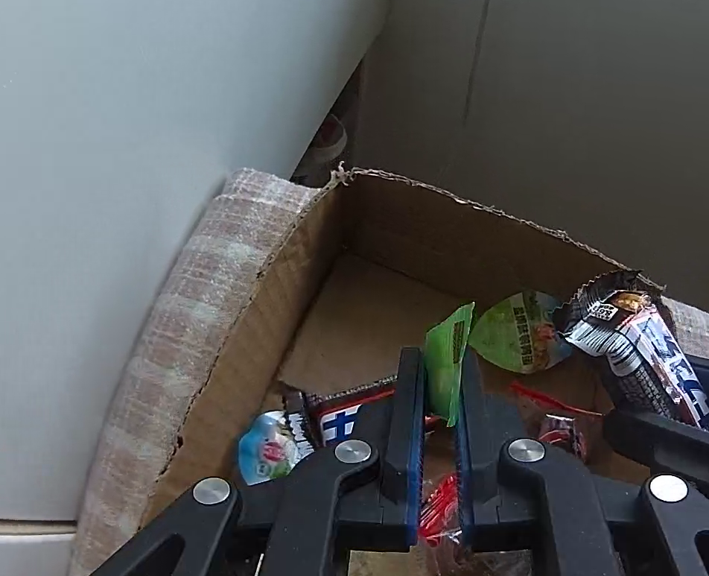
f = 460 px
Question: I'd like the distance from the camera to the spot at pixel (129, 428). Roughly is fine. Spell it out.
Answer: twenty centimetres

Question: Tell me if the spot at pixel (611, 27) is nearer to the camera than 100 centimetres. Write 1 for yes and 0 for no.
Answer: 1

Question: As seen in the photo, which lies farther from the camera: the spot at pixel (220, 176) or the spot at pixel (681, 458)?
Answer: the spot at pixel (220, 176)

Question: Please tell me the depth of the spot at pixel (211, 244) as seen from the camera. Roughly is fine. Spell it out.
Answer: twenty-five centimetres

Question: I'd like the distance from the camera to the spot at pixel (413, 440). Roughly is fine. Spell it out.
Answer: nine centimetres

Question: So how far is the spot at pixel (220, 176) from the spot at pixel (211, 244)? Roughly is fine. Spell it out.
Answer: five centimetres

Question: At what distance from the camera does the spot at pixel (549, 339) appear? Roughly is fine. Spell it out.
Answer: twenty centimetres

